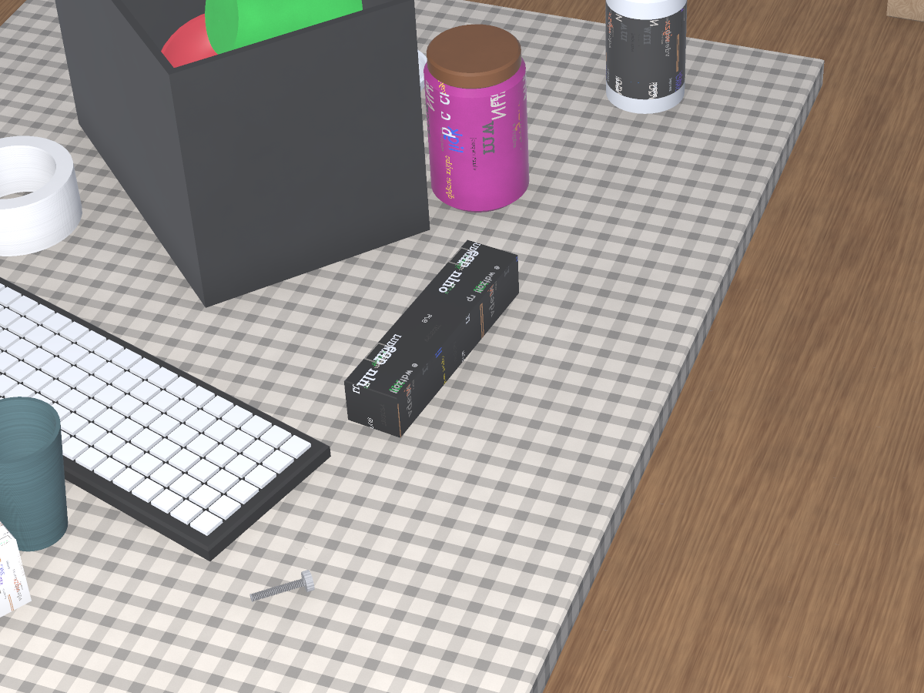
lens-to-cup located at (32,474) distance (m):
1.46
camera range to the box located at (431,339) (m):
1.61
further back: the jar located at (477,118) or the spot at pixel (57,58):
spot at pixel (57,58)
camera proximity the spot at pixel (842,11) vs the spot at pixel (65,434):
spot at pixel (65,434)
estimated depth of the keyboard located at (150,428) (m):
1.59
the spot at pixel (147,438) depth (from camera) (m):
1.58
